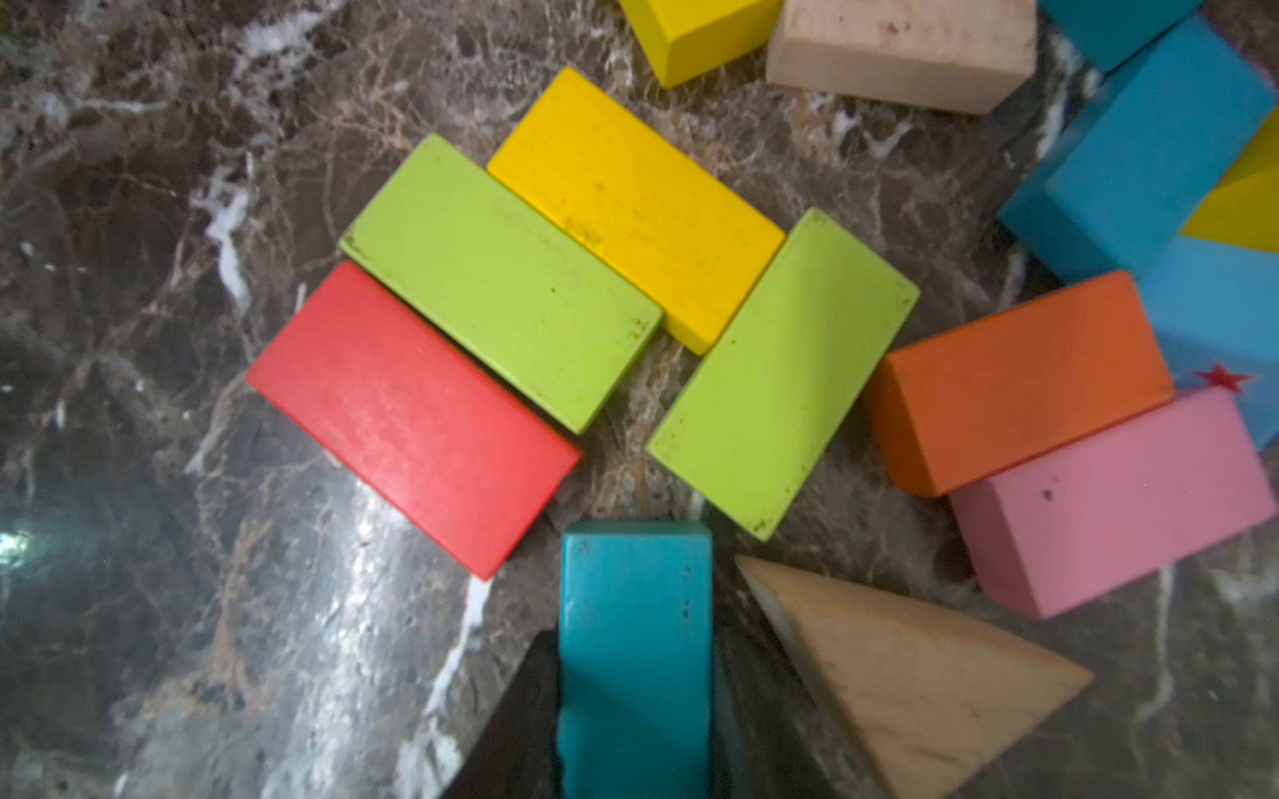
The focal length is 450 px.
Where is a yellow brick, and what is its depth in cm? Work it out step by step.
Pixel: (635, 207)
Edges: (521, 121), (745, 296)
Size in pixels = √((745 - 521)² + (296 - 121)²) = 284 px
Physical size ≈ 5.9 cm
Depth = focal length · physical size / size in pixels = 450 · 5.9 / 284 = 9.3 cm
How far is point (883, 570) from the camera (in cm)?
10.5
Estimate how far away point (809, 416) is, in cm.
9.1
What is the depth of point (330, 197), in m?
0.10
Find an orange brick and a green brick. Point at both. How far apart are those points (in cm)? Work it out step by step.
Orange brick: pixel (1017, 379), depth ≈ 9.5 cm
Green brick: pixel (501, 284), depth ≈ 9.0 cm
Gap across the image ≈ 11.0 cm
Depth gap = 9.5 - 9.0 = 0.5 cm
Total distance = √(gap across the image² + depth gap²) = √(11.0² + 0.5²) = 11.0 cm
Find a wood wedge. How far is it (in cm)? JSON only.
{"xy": [899, 679], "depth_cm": 7.4}
